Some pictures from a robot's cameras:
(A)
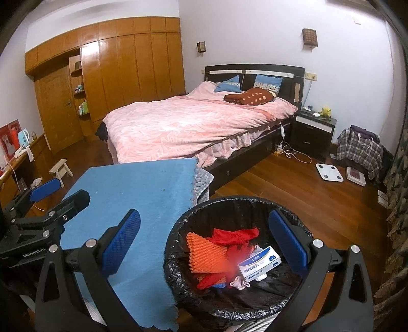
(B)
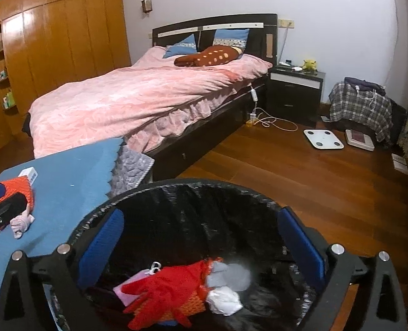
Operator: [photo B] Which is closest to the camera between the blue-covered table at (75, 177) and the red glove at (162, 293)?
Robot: Closer: the red glove
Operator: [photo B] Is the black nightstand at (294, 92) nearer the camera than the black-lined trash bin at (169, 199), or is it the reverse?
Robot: The black-lined trash bin is closest.
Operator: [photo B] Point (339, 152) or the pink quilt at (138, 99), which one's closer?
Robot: The pink quilt at (138, 99), I think.
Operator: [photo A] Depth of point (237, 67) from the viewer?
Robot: Approximately 7.0 feet.
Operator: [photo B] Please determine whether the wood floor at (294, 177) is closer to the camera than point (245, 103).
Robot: Yes.
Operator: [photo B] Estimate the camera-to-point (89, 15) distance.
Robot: 6.6 feet.
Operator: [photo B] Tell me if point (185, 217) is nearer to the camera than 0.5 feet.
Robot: No.
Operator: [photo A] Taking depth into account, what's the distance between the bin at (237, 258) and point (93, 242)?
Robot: Around 1.3 feet, point to point.
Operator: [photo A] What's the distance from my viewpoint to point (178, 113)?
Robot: Depth: 4.3 feet.
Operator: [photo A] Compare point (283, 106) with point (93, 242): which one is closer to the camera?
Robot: Should be point (93, 242).
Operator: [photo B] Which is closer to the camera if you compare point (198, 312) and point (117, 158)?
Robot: That's point (198, 312).
